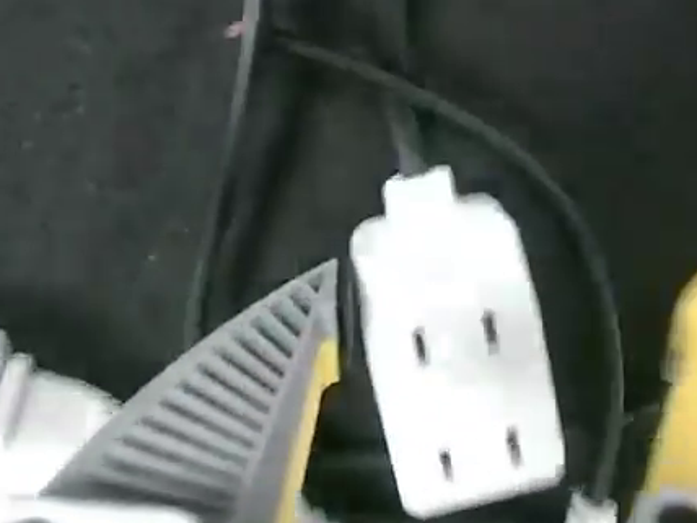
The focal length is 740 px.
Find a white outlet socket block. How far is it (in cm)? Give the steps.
Pixel: (458, 364)
Edge pixels: (419, 176), (489, 501)
Size in pixels = sqrt((489 - 419)^2 + (501 - 176)^2) = 332 px
True size ≈ 5.8 cm
Distance from the camera = focal length * true size / size in pixels = 740 * 5.8 / 332 = 12.9 cm
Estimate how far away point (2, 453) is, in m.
0.130
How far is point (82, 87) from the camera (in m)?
0.119
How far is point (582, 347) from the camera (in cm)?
14.3
